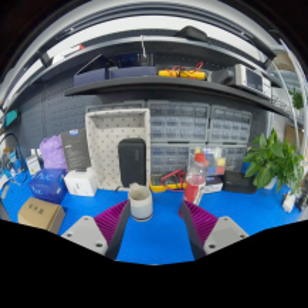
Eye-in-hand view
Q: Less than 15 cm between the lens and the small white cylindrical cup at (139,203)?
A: no
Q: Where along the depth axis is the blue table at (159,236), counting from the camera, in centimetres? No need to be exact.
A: 32
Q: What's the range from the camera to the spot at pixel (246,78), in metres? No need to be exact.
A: 0.27
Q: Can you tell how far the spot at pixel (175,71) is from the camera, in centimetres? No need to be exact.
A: 36
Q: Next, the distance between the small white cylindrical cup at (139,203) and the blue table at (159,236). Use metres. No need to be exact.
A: 0.13
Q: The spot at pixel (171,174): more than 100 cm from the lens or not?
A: no
